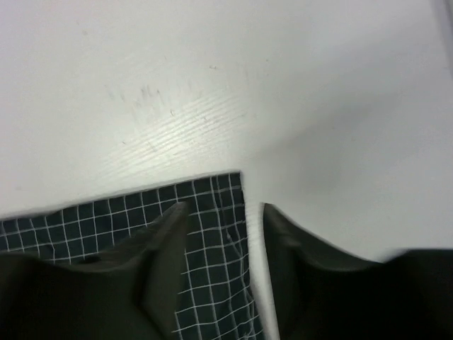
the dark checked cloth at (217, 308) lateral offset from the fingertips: left by 0.006 m
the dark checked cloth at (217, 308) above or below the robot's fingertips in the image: below
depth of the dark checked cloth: 0.272 m
